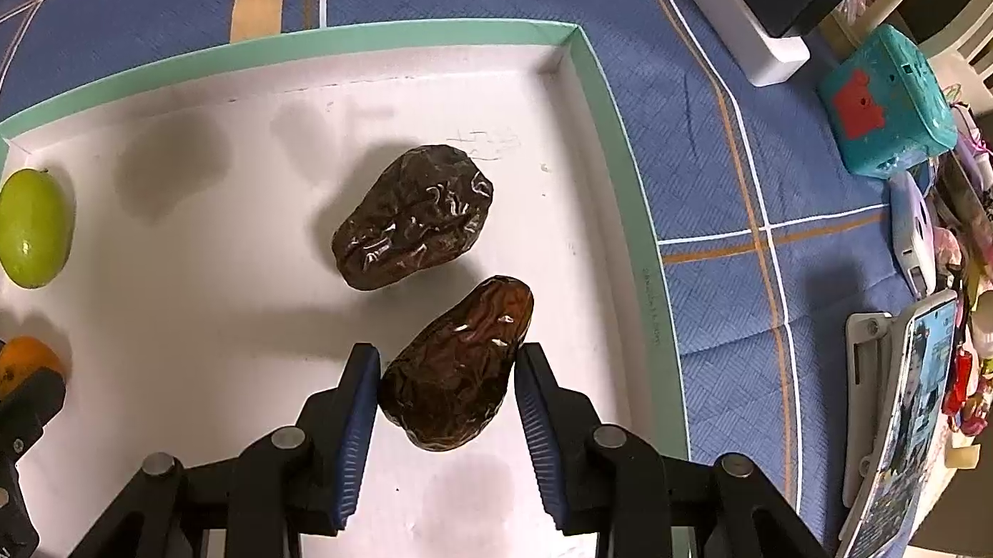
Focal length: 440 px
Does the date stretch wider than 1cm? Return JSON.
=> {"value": true}
